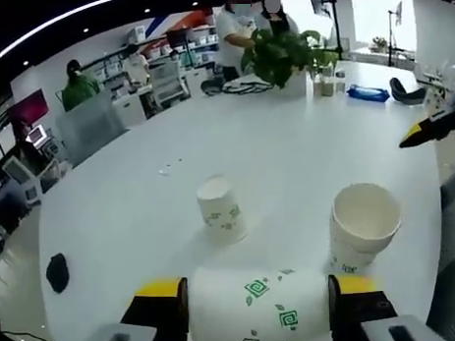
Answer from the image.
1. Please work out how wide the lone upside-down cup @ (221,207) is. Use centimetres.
5.4
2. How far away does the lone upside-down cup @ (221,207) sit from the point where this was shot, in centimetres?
27.0
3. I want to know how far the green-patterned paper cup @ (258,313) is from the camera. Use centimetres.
9.1
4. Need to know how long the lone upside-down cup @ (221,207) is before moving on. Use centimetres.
10.2
